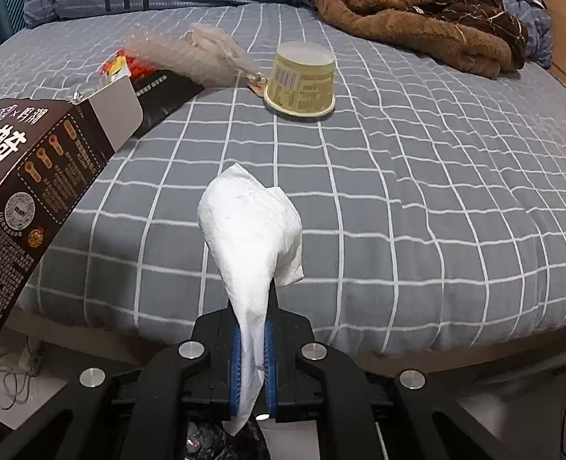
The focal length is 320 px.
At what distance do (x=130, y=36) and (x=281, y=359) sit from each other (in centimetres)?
35.9

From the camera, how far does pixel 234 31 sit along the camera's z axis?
56.2 centimetres

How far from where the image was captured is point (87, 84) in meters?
0.371

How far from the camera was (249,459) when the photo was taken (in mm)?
369

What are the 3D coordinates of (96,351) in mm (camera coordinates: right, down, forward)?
(-258, 176, 364)

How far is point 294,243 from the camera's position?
0.430ft

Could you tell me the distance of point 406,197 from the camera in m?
0.276

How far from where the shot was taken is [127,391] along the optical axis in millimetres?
65

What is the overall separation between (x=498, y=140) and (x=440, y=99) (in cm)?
11.2

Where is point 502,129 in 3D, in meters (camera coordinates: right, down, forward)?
(0.346, -0.148, 0.387)

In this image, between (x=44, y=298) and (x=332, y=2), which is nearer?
(x=44, y=298)

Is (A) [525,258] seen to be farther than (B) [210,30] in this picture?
No

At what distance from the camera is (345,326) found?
227 mm

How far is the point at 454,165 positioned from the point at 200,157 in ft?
0.924

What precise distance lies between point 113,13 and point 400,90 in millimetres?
865

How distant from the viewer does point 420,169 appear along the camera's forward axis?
0.312 m

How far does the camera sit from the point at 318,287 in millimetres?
223

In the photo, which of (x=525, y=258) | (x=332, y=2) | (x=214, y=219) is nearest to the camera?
(x=214, y=219)

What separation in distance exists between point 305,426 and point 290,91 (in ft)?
2.071

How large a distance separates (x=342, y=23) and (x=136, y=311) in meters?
0.715

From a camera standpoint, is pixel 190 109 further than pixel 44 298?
Yes

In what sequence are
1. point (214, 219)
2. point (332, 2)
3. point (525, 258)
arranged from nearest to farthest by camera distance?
point (214, 219) < point (525, 258) < point (332, 2)

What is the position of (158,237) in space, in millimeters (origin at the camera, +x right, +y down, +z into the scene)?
(-94, 6, 225)
